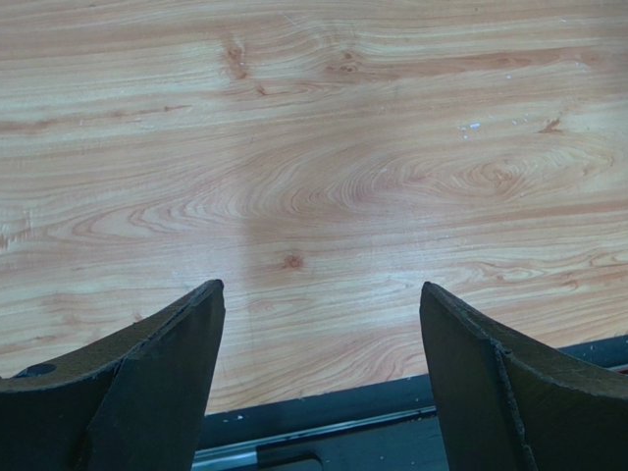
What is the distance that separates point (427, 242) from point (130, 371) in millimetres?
319

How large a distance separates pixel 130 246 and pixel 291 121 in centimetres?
16.5

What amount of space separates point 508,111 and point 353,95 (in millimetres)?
141

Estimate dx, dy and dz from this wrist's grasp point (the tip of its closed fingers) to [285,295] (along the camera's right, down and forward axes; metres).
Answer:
(-0.027, 0.031, 0.205)

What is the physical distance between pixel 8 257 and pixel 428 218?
339 millimetres

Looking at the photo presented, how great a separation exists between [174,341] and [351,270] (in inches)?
10.58

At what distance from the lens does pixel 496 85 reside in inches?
14.55

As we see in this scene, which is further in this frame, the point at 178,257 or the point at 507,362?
the point at 178,257

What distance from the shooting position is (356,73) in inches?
13.98

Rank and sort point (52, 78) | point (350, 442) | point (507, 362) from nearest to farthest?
point (507, 362), point (52, 78), point (350, 442)

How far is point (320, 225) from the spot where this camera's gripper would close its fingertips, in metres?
0.209

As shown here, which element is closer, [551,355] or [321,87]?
[551,355]

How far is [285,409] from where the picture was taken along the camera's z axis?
1.184ft

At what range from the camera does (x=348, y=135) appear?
356mm

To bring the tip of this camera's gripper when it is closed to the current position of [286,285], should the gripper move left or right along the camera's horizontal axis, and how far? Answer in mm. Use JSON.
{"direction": "left", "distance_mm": 26}

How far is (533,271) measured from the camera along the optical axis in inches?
14.95

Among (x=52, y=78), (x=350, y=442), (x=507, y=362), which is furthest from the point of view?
(x=350, y=442)

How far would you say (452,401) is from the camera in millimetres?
109

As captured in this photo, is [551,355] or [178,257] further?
[178,257]

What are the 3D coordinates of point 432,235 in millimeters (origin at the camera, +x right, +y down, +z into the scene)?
(103, 1, 367)

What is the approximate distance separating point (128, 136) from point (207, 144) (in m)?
0.061

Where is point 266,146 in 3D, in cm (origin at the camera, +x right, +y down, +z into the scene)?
(-3.9, -7.3, 34.9)

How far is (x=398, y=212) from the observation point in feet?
1.192

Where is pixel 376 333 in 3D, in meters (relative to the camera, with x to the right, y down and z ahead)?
(0.054, 0.085, 0.365)

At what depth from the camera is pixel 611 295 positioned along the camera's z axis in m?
0.390

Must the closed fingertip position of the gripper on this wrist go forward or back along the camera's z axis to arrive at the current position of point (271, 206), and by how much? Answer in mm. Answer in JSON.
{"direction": "forward", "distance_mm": 202}

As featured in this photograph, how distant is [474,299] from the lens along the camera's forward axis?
1.227ft
